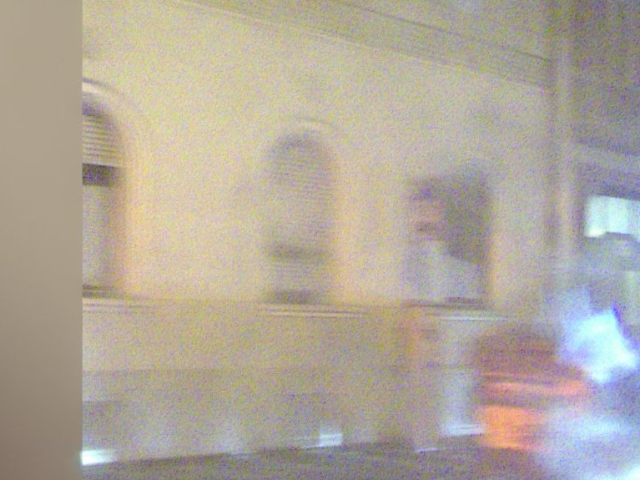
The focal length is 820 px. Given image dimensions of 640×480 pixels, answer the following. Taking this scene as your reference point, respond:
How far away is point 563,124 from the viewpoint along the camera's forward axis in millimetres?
12969

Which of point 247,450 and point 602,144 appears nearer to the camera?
point 247,450

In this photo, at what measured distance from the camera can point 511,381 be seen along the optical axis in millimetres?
7022

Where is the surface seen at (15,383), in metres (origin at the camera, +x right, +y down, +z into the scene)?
(-2.85, 1.29, 7.32)

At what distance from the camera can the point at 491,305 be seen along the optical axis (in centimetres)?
1189

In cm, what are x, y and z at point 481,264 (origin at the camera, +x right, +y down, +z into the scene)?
(225, 35, 1228)

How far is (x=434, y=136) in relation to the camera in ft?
36.8

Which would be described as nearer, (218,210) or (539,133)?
(218,210)

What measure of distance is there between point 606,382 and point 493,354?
2.93 ft

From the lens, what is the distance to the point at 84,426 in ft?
25.6

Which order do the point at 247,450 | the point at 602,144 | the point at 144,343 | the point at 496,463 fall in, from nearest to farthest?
the point at 496,463 → the point at 144,343 → the point at 247,450 → the point at 602,144

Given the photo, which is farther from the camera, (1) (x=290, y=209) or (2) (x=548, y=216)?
(2) (x=548, y=216)

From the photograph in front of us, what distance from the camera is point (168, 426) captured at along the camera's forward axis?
27.4 feet

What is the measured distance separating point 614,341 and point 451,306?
15.1 feet

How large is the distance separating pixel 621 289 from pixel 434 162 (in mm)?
5551

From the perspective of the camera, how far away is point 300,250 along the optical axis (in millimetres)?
10173

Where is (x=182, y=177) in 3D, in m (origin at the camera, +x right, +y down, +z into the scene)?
(-1.48, -0.65, 8.79)

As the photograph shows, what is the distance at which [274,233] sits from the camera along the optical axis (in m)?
9.91

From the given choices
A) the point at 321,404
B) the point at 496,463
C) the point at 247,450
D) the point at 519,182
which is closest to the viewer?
the point at 496,463

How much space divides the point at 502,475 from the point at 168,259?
3.85 metres

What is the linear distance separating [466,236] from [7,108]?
7172 mm

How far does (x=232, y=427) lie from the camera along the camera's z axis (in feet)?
29.1

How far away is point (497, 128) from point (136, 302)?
6.20 m
